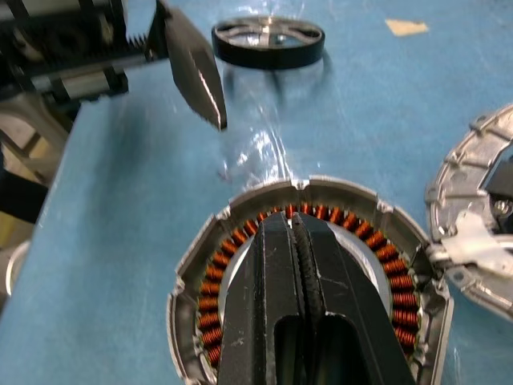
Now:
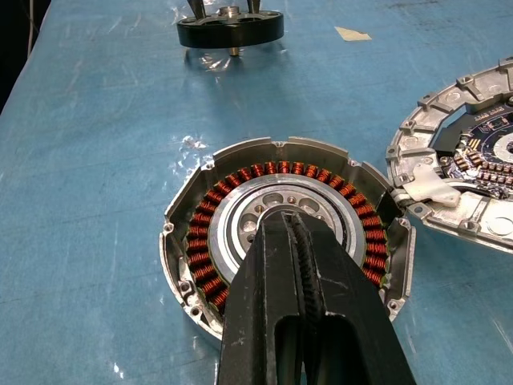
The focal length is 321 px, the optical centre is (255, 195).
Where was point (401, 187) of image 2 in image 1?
[440, 242]
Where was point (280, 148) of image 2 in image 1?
[302, 191]
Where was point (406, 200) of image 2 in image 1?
[444, 262]
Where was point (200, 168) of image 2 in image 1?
[216, 217]
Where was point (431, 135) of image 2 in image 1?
[484, 172]
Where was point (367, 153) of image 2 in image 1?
[415, 178]
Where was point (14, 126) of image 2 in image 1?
[71, 163]
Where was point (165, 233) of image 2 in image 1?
[176, 292]
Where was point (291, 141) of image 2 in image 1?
[313, 182]
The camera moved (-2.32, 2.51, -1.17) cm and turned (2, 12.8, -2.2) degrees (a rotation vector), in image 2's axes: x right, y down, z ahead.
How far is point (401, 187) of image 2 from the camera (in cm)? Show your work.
Same point in image 1: (440, 242)
Lens distortion: small
Without the rotation = (440, 242) rotated by (-2, -12.8, 2.2) degrees = (353, 254)
Parallax in y = 254 - 187 = 67 px
Pixels from centre = 254 - 195 = 59 px
Depth = (focal length × move down - pixels from centre × move ahead) / parallax = (321 × 2.51 - 59 × (-1.17)) / 67 = (805.71 - (-69.03)) / 67 = 874.74 / 67 = 13.1 cm
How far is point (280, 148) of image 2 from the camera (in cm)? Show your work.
Same point in image 1: (302, 191)
Lens distortion: small
Without the rotation = (302, 191) rotated by (-2, -12.8, 2.2) degrees = (230, 203)
Parallax in y = 203 - 148 = 55 px
Pixels from centre = 203 - 195 = 8 px
Depth = (focal length × move down - pixels from centre × move ahead) / parallax = (321 × 2.51 - 8 × (-1.17)) / 55 = (805.71 - (-9.36)) / 55 = 815.07 / 55 = 14.8 cm
